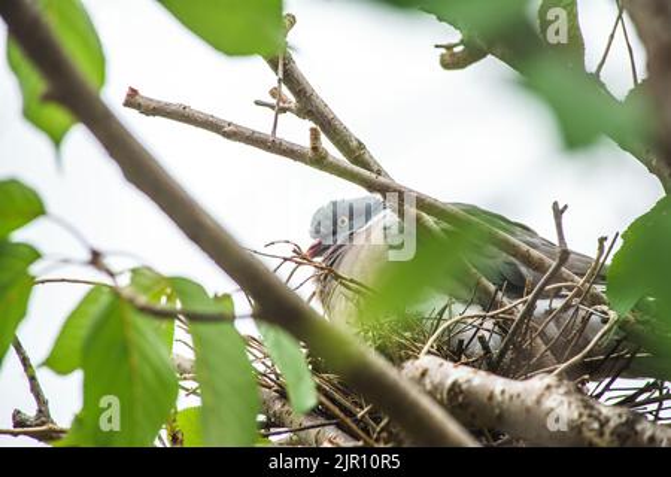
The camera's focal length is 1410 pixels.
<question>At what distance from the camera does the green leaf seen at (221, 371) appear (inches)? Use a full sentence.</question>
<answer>The green leaf seen at (221, 371) is at a depth of 34.6 inches.</answer>
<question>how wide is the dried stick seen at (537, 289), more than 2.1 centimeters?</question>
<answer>No.</answer>
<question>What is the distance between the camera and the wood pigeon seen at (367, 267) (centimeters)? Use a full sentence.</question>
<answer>The camera is separated from the wood pigeon seen at (367, 267) by 175.4 centimeters.</answer>
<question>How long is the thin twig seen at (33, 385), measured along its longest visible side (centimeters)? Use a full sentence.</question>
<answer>The real-world length of the thin twig seen at (33, 385) comes to approximately 8.7 centimeters.</answer>
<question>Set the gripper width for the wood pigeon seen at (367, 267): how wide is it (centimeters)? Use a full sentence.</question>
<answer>From the image, the width of the wood pigeon seen at (367, 267) is estimated at 17.3 centimeters.</answer>
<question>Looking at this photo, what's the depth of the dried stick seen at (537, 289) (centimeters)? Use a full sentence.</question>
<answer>The distance from the camera to the dried stick seen at (537, 289) is 127.4 centimeters.</answer>
